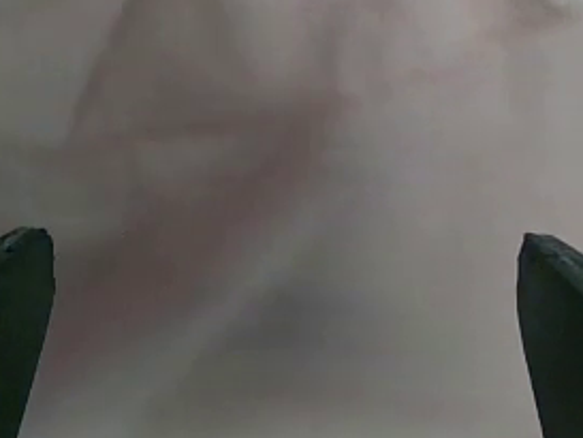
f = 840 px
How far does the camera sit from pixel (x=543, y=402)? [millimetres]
approximately 134 millimetres
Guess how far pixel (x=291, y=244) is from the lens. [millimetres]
approximately 220 millimetres
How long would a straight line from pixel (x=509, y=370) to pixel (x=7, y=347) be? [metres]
approximately 0.15 metres
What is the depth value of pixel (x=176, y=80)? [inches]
approximately 8 inches
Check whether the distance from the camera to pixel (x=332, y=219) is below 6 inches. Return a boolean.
false
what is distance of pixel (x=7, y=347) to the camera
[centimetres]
approximately 13 centimetres
